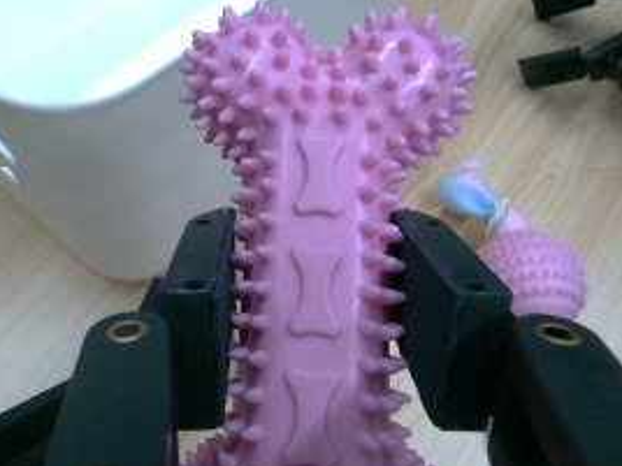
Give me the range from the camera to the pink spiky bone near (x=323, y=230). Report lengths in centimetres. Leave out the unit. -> 8.0
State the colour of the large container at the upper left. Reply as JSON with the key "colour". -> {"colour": "white"}
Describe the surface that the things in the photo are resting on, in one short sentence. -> The surface is light-coloured wood or has a wood-grain look.
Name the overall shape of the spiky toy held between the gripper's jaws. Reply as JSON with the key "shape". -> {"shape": "bone"}
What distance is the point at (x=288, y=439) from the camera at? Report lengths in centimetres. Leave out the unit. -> 6.9
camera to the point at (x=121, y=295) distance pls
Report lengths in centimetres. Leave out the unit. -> 26.8
